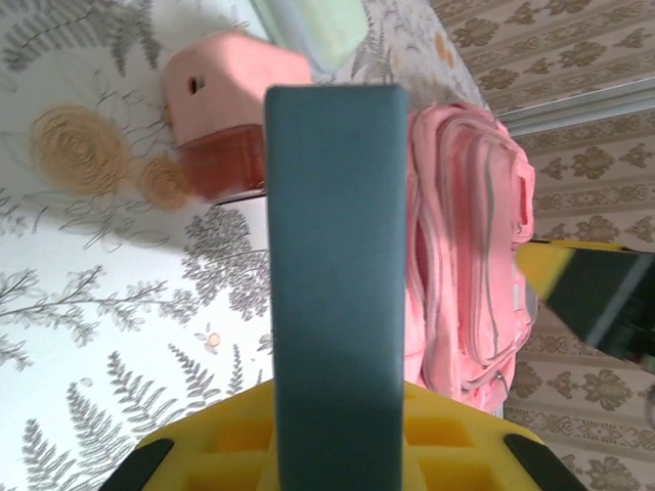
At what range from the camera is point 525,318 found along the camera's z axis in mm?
515

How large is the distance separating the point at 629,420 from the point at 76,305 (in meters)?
0.810

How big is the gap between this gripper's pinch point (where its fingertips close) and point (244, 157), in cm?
12.8

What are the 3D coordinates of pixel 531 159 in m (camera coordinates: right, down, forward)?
(0.427, -0.186, 0.843)

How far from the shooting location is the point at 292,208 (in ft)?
0.160

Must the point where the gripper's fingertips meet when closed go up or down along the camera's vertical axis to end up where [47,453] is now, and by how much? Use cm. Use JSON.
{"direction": "down", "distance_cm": 4.9}

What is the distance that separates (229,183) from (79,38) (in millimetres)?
91

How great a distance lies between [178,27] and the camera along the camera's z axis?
220 millimetres

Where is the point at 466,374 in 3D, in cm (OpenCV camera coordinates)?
(12.7, 12.1, 37.2)

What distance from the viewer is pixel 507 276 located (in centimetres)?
41.4

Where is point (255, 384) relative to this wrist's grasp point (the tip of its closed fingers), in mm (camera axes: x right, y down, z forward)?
(-49, 52, 156)

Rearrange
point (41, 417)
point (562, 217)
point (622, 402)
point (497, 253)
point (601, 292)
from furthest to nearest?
point (562, 217) → point (622, 402) → point (497, 253) → point (601, 292) → point (41, 417)

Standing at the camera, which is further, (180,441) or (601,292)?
(601,292)

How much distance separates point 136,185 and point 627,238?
809 mm

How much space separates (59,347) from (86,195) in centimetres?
6.6

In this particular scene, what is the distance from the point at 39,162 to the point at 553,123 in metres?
0.901

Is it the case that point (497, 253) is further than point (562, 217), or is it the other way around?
point (562, 217)

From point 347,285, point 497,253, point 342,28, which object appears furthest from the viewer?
point 497,253

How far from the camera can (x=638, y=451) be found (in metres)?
0.633

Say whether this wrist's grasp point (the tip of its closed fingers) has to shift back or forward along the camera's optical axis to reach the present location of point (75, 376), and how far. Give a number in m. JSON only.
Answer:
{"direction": "forward", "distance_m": 0.075}

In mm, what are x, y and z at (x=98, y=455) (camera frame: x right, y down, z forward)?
(-103, 93, 174)

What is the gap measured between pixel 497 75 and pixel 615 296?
2.127 feet

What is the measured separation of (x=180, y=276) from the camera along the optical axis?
212 millimetres

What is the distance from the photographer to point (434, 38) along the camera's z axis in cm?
55.1

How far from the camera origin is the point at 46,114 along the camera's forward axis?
0.165 m

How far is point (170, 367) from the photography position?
0.204 metres

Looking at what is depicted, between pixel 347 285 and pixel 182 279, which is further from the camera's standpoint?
pixel 182 279
